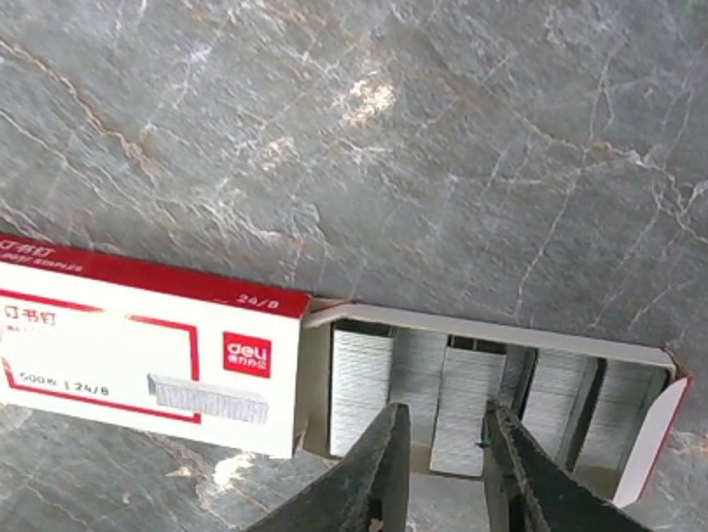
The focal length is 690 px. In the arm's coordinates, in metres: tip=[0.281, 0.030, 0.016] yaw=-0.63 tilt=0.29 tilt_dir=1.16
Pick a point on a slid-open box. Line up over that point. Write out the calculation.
Slid-open box: at (145, 345)
Spot straight below the gripper: (446, 399)
Gap right in the picture ≈ -0.060 m
Gap up in the picture ≈ 0.021 m
Picture right, in the arm's axes = (cos(yaw), sin(yaw)) = (cos(-0.63), sin(-0.63)) = (0.808, -0.589)
Picture up, in the arm's axes = (-sin(yaw), cos(yaw)) = (0.589, 0.808)
Move = gap right * picture right + gap up * picture up = -0.060 * (0.808, -0.589) + 0.021 * (0.589, 0.808) = (-0.036, 0.052) m
New position = tip + move = (0.281, 0.030) + (-0.036, 0.052) = (0.245, 0.082) m
Length of the move = sqrt((-0.036)^2 + 0.052^2) = 0.063 m
Already lined up (within 0.02 m)? 0.063 >= 0.02, so no
